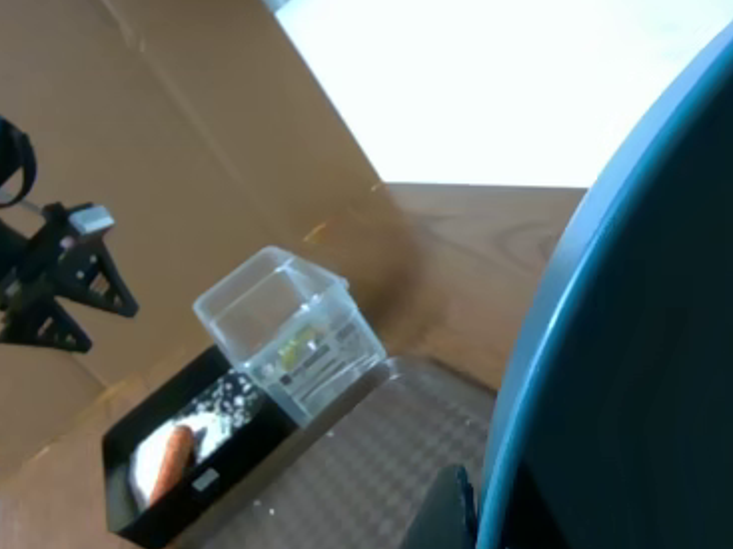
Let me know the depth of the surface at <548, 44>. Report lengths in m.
0.63 m.
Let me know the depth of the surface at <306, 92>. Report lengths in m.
1.15 m.
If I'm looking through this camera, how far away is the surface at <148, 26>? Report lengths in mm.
1037 mm.
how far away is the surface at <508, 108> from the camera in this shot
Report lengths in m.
About 0.75 m from the camera.
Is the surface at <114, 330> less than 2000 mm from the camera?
yes
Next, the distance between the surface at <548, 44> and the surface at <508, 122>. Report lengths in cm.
Best guess: 15 cm.
